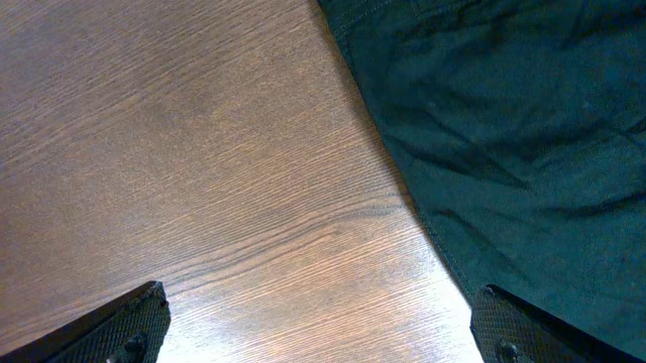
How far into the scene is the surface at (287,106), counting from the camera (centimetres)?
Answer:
27.4 cm
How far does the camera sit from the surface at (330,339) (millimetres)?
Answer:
303 mm
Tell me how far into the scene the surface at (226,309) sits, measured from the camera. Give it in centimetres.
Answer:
30.8 cm
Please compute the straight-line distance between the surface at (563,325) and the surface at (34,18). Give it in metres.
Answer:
0.404 m
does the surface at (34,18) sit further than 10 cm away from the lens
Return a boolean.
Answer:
true
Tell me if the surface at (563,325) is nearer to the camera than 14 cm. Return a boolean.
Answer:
true
